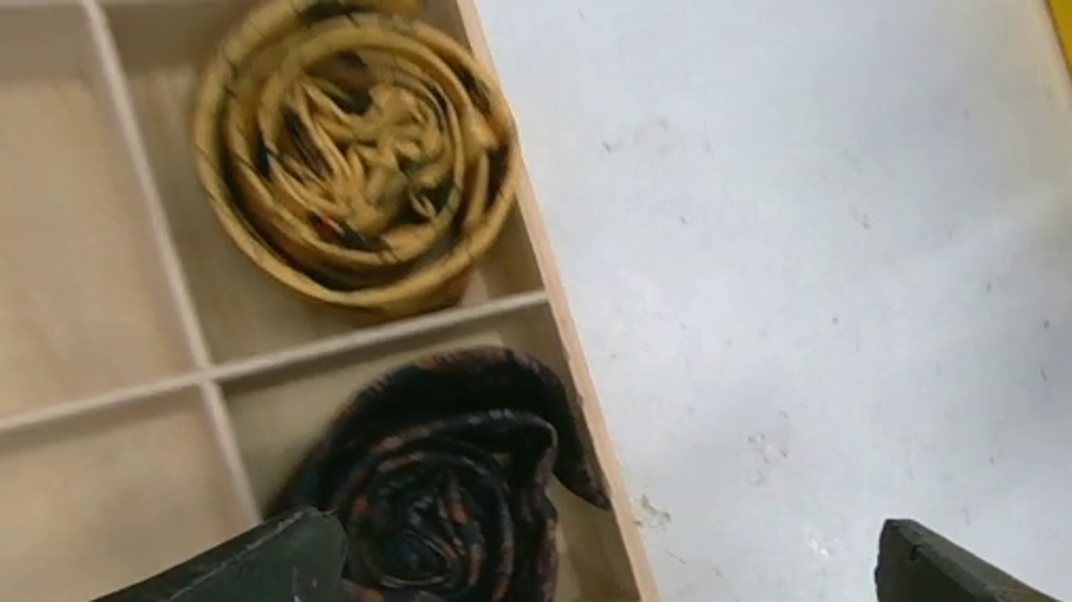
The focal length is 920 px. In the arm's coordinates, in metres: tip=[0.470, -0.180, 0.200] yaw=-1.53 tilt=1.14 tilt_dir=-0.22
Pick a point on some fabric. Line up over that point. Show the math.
Fabric: at (443, 450)
Going straight down, the gripper lands at: (406, 562)
Gap right in the image ≈ 0.007 m
Gap up in the image ≈ 0.032 m
Image right, in the arm's axes = (cos(yaw), sin(yaw)) = (cos(-1.53), sin(-1.53)) = (0.041, -0.999)
Image up, in the arm's axes = (-sin(yaw), cos(yaw)) = (0.999, 0.041)
Move = gap right * image right + gap up * image up = 0.007 * (0.041, -0.999) + 0.032 * (0.999, 0.041) = (0.032, -0.006) m
Target = tip + move = (0.470, -0.180) + (0.032, -0.006) = (0.502, -0.186) m
Distance to move = sqrt(0.032^2 + (-0.006)^2) = 0.033 m
Lined up to begin with (within 0.02 m)? 0.033 >= 0.02, so no
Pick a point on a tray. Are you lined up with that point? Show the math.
Tray: at (43, 382)
Going straight down, the gripper lands at: (406, 562)
Gap right in the image ≈ -0.098 m
Gap up in the image ≈ 0.051 m
Image right, in the arm's axes = (cos(yaw), sin(yaw)) = (cos(-1.53), sin(-1.53)) = (0.041, -0.999)
Image up, in the arm's axes = (-sin(yaw), cos(yaw)) = (0.999, 0.041)
Move = gap right * image right + gap up * image up = -0.098 * (0.041, -0.999) + 0.051 * (0.999, 0.041) = (0.047, 0.100) m
Target = tip + move = (0.470, -0.180) + (0.047, 0.100) = (0.517, -0.080) m
Distance to move = sqrt(0.047^2 + 0.100^2) = 0.110 m
Lined up (within 0.02 m)? 0.110 >= 0.02, so no
